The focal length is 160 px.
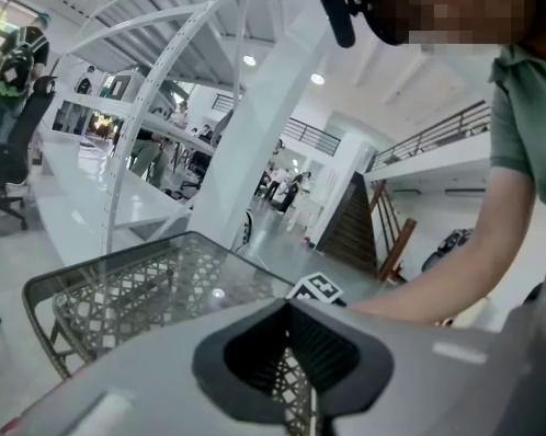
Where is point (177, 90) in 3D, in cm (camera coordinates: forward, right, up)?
(417.4, -310.8, 407.8)

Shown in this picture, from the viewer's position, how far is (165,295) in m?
0.34

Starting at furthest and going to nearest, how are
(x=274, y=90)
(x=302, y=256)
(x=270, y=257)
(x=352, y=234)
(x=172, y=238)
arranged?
1. (x=352, y=234)
2. (x=302, y=256)
3. (x=270, y=257)
4. (x=274, y=90)
5. (x=172, y=238)

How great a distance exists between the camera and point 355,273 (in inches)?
99.00

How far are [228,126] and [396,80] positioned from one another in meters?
5.78

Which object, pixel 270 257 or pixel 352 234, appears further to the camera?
pixel 352 234

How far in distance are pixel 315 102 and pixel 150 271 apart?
21.435 feet

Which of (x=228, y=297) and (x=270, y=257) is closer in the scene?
(x=228, y=297)

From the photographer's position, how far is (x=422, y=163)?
2.61 meters

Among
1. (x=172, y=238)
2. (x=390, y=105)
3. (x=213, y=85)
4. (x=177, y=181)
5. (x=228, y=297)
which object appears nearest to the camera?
(x=228, y=297)

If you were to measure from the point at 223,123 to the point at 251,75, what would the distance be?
5.74 meters

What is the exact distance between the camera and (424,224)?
10.665 feet

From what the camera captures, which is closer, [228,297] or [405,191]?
[228,297]

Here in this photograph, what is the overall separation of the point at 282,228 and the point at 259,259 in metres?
1.54

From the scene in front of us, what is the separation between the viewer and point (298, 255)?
2181mm

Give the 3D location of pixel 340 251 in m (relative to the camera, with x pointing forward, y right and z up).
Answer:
(2.872, 1.232, -0.615)

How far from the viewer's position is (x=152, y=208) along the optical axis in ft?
2.54

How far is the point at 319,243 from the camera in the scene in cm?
268.6

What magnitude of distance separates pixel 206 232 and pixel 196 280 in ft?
1.45

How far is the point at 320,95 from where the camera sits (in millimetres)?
4916

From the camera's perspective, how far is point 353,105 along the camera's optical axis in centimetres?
472.5

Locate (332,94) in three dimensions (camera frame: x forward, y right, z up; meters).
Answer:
(4.790, 2.025, 4.302)

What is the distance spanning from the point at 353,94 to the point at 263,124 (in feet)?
19.89
